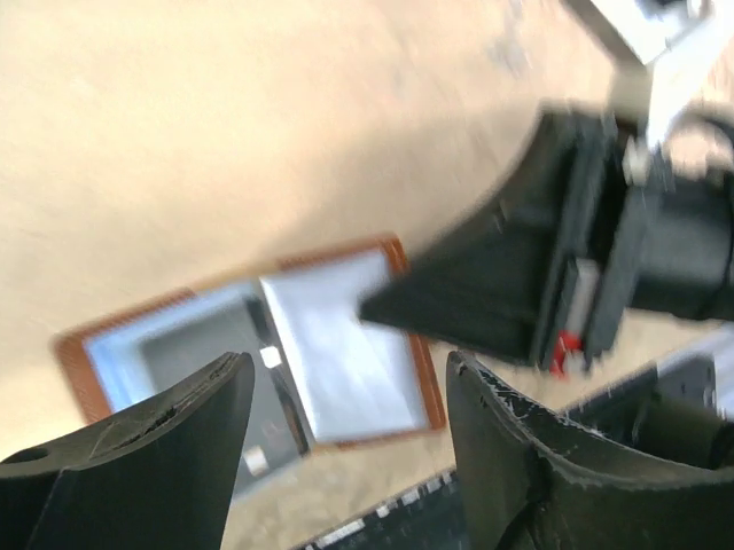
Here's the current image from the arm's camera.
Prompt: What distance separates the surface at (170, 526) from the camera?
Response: Approximately 87 millimetres

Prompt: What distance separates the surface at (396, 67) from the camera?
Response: Approximately 264 millimetres

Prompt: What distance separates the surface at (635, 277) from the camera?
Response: Approximately 170 millimetres

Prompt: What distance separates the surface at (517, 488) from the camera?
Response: Approximately 79 millimetres

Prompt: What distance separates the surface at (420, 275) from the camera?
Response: Approximately 204 millimetres

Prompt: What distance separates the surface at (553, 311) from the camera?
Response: Approximately 187 millimetres

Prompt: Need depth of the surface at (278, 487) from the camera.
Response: Approximately 253 millimetres

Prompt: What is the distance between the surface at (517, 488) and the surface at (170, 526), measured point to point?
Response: Approximately 61 millimetres

